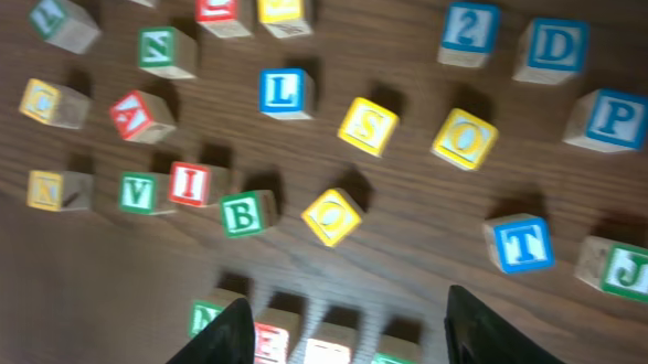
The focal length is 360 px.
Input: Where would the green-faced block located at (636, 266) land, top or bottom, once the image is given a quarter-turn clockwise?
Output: bottom
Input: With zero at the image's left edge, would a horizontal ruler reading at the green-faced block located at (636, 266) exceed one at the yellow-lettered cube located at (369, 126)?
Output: yes
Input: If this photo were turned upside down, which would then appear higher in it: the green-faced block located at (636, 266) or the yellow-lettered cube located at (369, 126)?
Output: the green-faced block
